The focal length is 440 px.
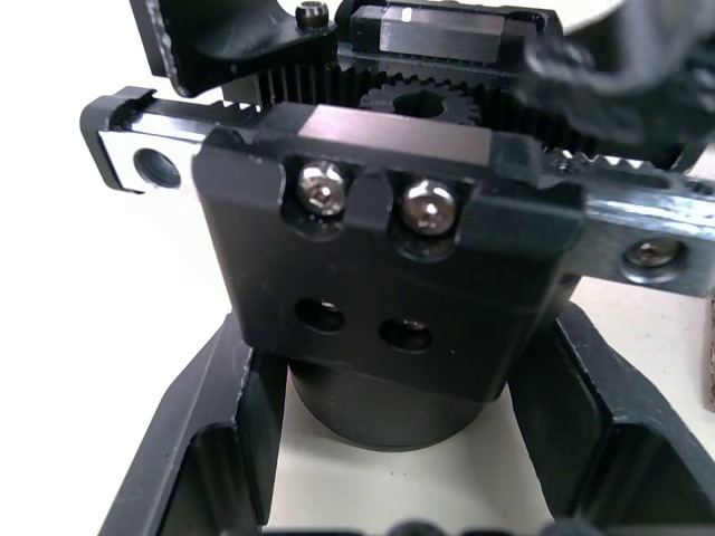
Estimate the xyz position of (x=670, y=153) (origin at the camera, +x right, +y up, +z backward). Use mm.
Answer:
(50, 18, -69)

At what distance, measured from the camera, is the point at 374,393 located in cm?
7.0

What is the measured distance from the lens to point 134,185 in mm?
65

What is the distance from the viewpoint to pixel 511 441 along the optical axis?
85 mm

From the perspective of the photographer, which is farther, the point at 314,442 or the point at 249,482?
the point at 314,442

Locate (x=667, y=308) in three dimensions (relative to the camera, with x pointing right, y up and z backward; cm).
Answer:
(7.4, -1.0, -10.4)

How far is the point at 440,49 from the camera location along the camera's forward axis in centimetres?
6.7

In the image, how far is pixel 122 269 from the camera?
11.3 cm

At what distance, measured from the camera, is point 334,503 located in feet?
0.26

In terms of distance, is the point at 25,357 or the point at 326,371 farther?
the point at 25,357

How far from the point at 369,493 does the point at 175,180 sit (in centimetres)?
6.2

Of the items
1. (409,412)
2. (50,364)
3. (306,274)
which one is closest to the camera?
(306,274)

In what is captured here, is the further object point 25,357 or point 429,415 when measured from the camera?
point 25,357

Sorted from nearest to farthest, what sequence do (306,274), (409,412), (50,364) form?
(306,274) < (409,412) < (50,364)

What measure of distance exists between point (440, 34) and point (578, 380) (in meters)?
0.05

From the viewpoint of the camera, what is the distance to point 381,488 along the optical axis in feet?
0.26

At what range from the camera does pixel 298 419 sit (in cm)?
8.9

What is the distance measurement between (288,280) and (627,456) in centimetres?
5.0

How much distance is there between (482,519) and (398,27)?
0.08 m

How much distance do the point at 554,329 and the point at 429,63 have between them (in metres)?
0.05

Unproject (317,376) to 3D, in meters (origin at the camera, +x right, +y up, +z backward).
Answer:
(-0.006, -0.018, -0.073)

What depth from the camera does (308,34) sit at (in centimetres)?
6.3
